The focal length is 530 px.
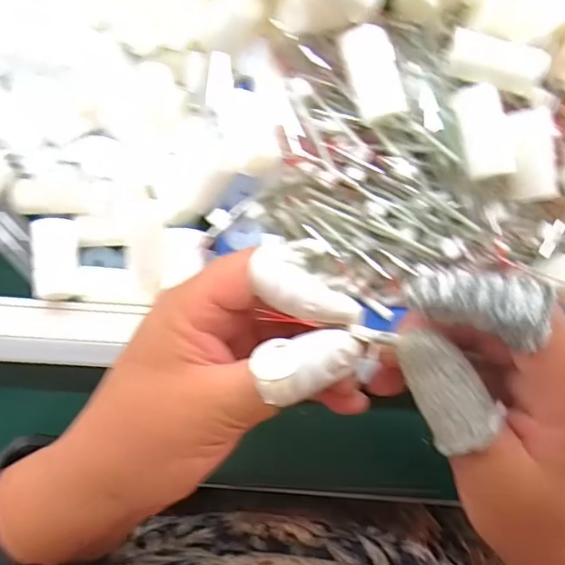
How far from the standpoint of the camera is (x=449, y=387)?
7.93 inches

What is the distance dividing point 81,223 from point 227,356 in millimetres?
131

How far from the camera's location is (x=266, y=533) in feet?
1.018

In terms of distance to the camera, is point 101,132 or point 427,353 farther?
point 101,132

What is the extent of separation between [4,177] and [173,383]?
164mm

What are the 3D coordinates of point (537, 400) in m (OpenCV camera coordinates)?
(0.094, 0.044, 0.197)

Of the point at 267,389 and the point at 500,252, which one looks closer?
the point at 267,389

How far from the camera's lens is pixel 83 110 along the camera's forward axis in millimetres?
284

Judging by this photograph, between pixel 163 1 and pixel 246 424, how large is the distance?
214mm

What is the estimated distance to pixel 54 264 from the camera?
0.925ft

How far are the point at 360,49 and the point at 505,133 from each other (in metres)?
0.078

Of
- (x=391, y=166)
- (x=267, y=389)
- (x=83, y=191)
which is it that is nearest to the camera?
(x=267, y=389)

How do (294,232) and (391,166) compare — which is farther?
(294,232)

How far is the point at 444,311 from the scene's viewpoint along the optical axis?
0.639ft

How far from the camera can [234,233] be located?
0.923 ft

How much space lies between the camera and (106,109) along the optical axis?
0.288 m

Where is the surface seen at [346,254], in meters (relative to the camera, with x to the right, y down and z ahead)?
(0.034, -0.015, 0.281)

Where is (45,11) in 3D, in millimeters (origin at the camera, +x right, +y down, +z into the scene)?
(-123, -141, 276)

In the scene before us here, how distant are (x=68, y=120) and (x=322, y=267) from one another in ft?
0.516

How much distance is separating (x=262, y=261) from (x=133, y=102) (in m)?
0.139

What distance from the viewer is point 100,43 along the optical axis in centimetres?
27.8

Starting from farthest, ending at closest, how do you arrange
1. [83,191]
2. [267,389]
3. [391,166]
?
[83,191]
[391,166]
[267,389]

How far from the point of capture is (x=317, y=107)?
0.271 meters
